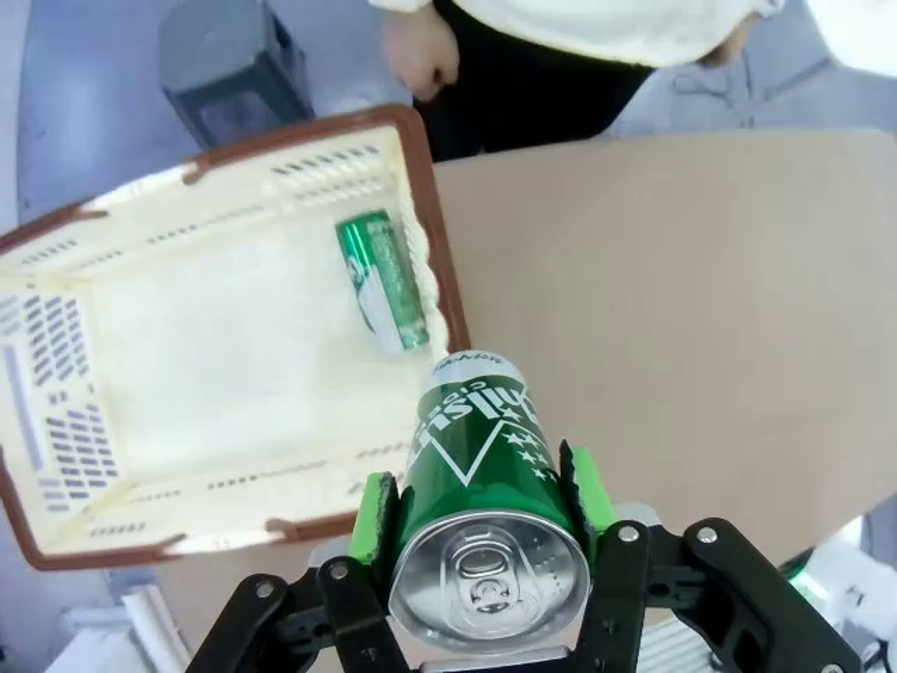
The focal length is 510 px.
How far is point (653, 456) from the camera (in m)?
0.54
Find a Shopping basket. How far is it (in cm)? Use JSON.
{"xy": [203, 398], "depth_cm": 48.1}
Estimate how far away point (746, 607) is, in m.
0.08
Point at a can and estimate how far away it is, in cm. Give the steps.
Pixel: (381, 276)
Edge pixels: (360, 214), (405, 349)
Apparent span = √((405 − 360)² + (349 − 214)²) = 142 px
Actual span ≈ 12.7 cm
Distance = focal length × actual span ÷ apparent span = 510 × 12.7 ÷ 142 = 45.6 cm
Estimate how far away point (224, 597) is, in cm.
50.1
